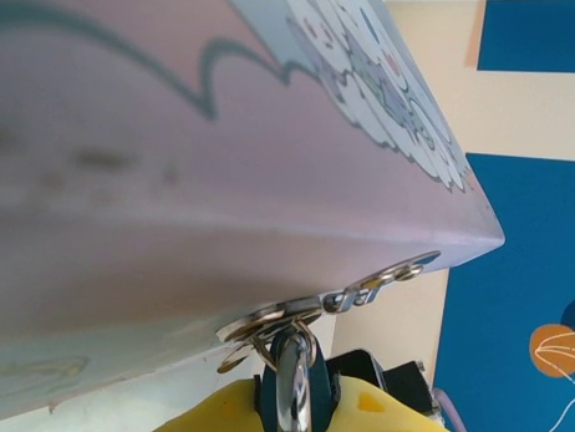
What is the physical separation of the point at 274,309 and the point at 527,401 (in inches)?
23.54

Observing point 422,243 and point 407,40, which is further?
point 407,40

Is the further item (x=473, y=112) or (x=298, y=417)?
(x=473, y=112)

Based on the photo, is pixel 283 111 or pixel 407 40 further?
pixel 407 40

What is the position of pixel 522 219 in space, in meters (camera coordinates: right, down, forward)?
(0.288, 0.005, 0.596)

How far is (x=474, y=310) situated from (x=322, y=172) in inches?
23.13

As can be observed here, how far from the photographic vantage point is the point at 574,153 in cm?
58.8

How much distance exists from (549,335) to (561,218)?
0.14 metres

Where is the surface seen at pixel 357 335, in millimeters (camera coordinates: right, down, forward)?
(92, 157, 637)

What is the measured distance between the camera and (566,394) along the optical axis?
0.55m

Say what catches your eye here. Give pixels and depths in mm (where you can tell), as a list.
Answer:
- metal hasp [322, 304]
- padlock [294, 407]: 71 mm
- pastel tin [142, 121]: 46 mm

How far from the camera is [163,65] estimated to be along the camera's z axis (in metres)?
0.05

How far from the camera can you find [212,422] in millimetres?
75

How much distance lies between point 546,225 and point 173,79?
2.055 ft

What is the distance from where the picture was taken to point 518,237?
594 mm

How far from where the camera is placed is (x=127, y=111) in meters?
0.04

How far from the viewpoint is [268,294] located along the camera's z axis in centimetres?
7.3

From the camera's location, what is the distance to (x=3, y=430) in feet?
0.55
